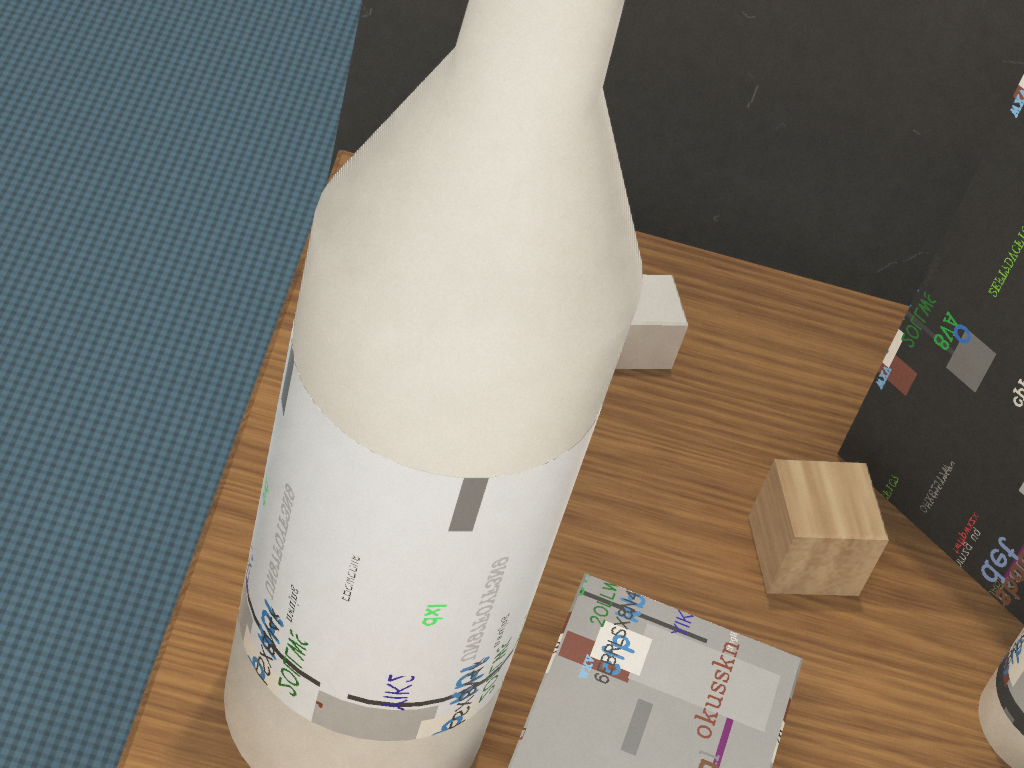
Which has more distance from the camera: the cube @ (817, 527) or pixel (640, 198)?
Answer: pixel (640, 198)
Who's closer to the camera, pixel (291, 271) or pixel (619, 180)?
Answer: pixel (619, 180)
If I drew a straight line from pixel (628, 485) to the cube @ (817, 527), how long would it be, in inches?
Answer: 2.7 in
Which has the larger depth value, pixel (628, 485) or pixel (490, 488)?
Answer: pixel (628, 485)
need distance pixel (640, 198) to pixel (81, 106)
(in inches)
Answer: 40.7 in
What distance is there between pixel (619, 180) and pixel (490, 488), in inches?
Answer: 3.1 in
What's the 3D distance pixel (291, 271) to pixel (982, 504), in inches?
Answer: 43.3 in
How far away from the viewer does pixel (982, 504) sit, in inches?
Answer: 26.8 in
